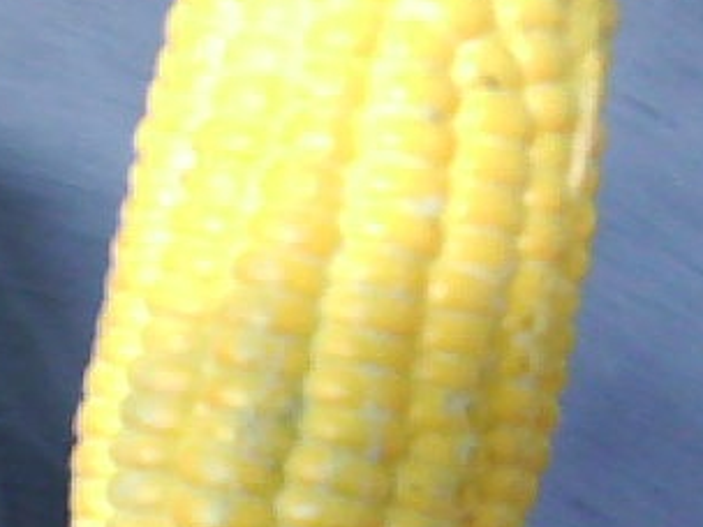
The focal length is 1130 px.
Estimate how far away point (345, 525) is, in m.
0.089
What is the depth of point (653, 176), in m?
0.353
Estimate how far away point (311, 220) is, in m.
0.090
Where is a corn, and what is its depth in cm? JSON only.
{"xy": [317, 412], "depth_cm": 9.0}
